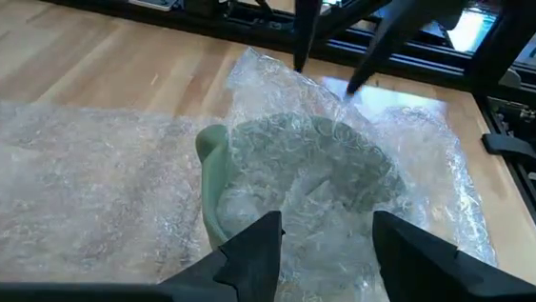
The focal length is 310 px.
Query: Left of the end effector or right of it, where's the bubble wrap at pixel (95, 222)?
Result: Left.
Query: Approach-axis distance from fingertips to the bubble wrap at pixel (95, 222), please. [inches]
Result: 3 inches.
